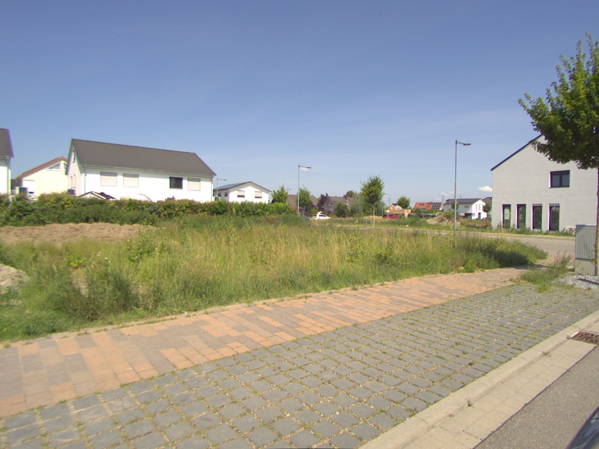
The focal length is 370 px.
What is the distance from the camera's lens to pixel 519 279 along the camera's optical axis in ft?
28.4

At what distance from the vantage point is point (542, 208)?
39.7 metres

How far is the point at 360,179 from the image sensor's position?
135 feet

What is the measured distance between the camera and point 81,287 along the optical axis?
506 cm

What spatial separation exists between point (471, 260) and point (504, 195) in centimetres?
2943

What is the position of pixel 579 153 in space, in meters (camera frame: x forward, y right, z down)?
(9.44, 7.33, -1.79)

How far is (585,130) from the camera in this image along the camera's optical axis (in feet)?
28.8

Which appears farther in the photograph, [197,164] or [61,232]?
[197,164]

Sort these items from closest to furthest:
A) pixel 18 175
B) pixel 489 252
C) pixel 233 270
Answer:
pixel 233 270 < pixel 489 252 < pixel 18 175

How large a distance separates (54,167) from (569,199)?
66508 millimetres

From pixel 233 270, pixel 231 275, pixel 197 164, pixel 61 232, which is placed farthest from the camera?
pixel 197 164

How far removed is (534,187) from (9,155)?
4771cm

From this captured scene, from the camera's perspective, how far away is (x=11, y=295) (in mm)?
5413

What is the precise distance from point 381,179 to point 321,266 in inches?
1339

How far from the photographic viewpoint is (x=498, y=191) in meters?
35.9

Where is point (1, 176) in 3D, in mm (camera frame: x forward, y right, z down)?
(34491, -26805, -4209)

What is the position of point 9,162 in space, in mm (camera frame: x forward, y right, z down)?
(34810, -26386, -5429)

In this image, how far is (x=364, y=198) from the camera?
41.2 meters

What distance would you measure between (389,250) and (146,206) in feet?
83.2

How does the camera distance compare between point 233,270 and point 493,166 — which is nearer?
point 233,270

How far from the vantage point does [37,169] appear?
5660 centimetres

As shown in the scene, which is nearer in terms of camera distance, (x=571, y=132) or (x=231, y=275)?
(x=231, y=275)

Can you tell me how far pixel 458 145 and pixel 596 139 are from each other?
15.4m
